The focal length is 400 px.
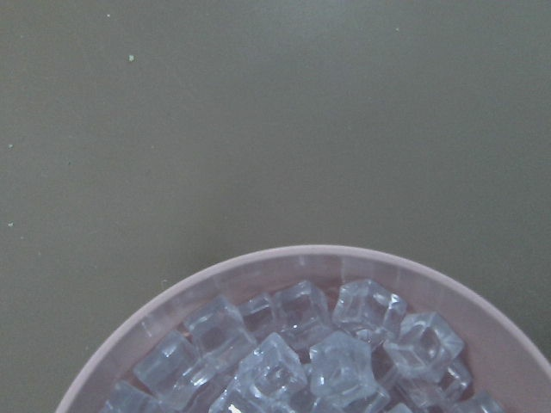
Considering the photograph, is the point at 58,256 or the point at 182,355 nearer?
the point at 182,355

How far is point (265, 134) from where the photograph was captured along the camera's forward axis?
0.831 feet

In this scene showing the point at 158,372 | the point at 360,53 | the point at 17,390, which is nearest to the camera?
the point at 158,372

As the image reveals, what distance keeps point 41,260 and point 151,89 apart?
0.403ft

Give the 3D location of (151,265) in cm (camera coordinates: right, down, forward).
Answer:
(-7.3, 3.4, 23.7)

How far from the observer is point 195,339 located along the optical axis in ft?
0.574

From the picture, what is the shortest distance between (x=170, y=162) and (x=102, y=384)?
137mm

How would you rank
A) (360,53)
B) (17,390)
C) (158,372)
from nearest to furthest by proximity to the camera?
(158,372) < (17,390) < (360,53)

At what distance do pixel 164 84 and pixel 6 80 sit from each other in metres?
0.099

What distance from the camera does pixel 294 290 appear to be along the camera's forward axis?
7.29 inches

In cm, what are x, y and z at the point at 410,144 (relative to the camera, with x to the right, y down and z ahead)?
(8.6, -4.1, 25.6)

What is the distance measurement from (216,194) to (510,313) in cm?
19.3

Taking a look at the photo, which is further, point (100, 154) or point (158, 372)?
point (100, 154)

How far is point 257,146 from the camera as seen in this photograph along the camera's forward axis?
25.2cm

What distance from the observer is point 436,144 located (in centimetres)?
25.7

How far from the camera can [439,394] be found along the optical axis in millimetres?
181

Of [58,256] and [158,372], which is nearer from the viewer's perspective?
[158,372]

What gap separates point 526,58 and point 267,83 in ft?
0.578

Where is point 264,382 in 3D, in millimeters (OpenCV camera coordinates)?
(-5, 77, 177)

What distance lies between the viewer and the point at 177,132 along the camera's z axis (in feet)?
0.823

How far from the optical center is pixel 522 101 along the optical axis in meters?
0.264

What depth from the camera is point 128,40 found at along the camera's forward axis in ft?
0.851
